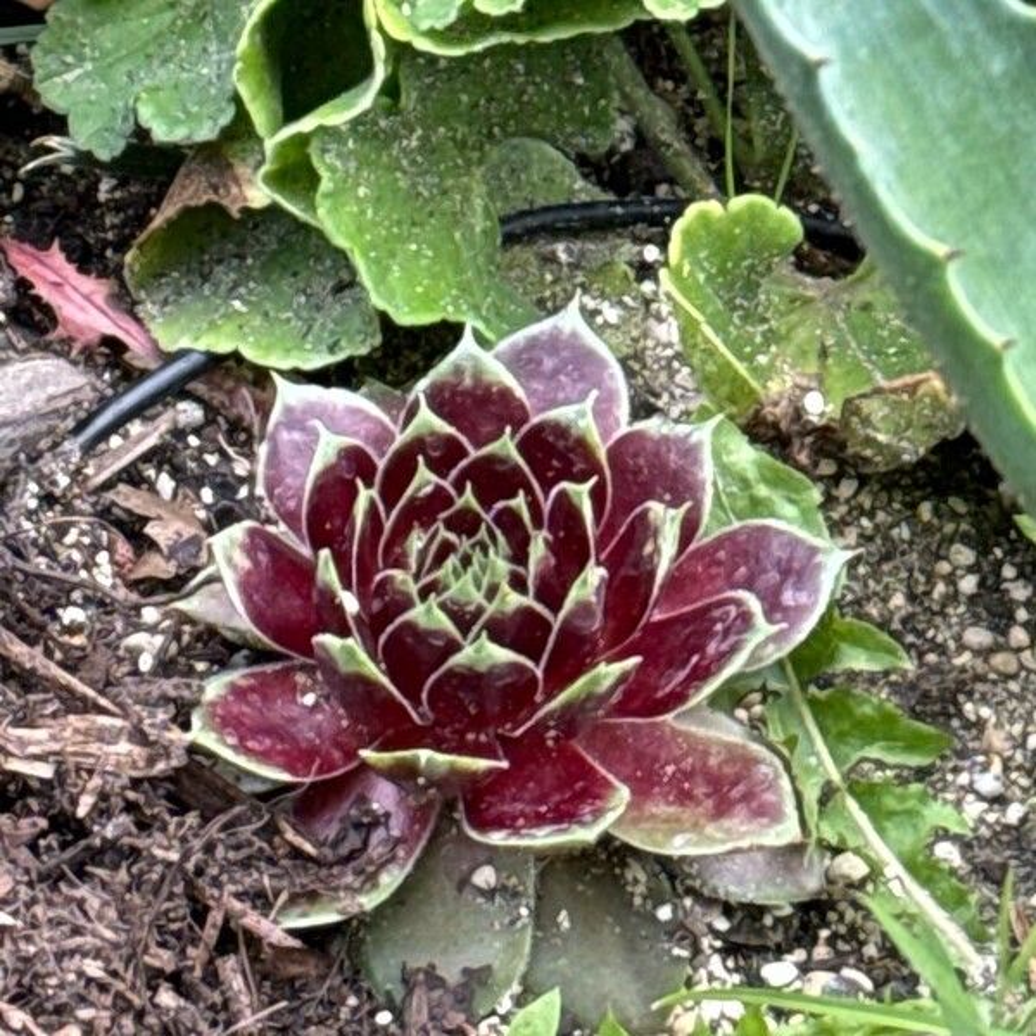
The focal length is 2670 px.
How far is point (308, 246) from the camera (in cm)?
56.4
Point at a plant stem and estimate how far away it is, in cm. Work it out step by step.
Pixel: (879, 843)
Endpoints: (783, 663), (972, 974)
Span in the image = √((972 − 783)² + (974 − 663)²) = 364 px
True span ≈ 6.8 cm
Distance from the camera = focal length × true span ÷ span in the image = 2670 × 6.8 ÷ 364 = 49.9 cm
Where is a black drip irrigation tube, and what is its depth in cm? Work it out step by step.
Pixel: (511, 232)
Endpoints: (76, 425), (843, 225)
Span in the image = √((843 − 76)² + (425 − 225)²) = 793 px
True span ≈ 16.9 cm
Distance from the camera = focal length × true span ÷ span in the image = 2670 × 16.9 ÷ 793 = 56.9 cm
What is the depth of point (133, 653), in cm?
51.2
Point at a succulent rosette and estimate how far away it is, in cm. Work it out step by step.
Pixel: (505, 613)
Endpoints: (214, 541), (764, 665)
Span in the image = √((764 − 214)² + (665 − 541)²) = 564 px
True span ≈ 10.2 cm
Distance from the camera = focal length × true span ÷ span in the image = 2670 × 10.2 ÷ 564 = 48.3 cm
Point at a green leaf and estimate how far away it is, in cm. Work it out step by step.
Pixel: (798, 334)
Endpoints: (674, 233), (936, 441)
Span in the image = √((936 − 674)² + (441 − 233)²) = 335 px
True span ≈ 6.8 cm
Distance from the camera = focal length × true span ÷ span in the image = 2670 × 6.8 ÷ 335 = 54.2 cm
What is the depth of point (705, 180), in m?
0.585
